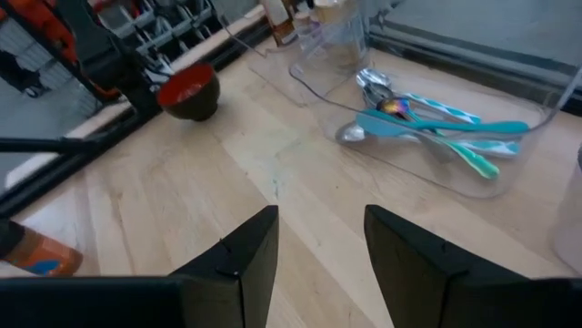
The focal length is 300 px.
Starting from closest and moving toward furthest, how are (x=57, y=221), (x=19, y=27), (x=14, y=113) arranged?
1. (x=57, y=221)
2. (x=19, y=27)
3. (x=14, y=113)

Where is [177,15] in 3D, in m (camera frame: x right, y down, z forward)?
(-0.789, -1.035, 2.019)

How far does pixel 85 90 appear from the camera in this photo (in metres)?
2.45

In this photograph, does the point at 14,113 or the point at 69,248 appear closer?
the point at 69,248

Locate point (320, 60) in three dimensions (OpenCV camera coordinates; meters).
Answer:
(0.041, -0.153, 0.427)

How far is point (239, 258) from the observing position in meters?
0.07

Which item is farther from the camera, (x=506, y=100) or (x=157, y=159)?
(x=157, y=159)

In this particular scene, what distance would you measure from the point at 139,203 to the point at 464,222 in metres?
0.44

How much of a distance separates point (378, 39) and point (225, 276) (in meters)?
0.51

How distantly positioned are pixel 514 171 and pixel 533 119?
7.5 cm

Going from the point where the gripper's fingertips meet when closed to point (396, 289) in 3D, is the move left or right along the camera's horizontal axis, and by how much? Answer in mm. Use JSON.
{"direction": "right", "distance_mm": 18}

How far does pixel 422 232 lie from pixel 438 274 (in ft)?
0.07

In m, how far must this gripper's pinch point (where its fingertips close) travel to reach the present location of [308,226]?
0.23

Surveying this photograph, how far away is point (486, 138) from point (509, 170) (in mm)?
40

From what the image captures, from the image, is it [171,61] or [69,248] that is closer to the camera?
[69,248]

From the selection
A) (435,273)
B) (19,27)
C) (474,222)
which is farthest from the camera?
(19,27)

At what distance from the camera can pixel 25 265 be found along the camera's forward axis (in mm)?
367

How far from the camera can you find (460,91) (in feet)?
1.23

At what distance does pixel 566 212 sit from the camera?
253 mm

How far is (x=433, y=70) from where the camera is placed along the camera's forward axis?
16.35 inches

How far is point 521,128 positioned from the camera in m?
0.31

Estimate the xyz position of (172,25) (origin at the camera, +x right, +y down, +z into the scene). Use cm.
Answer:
(-83.2, -97.2, 203.1)

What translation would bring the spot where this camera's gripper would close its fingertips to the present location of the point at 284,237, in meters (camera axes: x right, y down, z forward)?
(-0.020, 0.062, 0.225)

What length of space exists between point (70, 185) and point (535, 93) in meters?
0.75

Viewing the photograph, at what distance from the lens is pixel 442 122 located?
0.33 m

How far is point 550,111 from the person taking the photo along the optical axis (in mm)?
315

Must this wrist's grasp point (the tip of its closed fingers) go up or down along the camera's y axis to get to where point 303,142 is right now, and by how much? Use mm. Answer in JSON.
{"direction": "up", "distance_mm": 52}
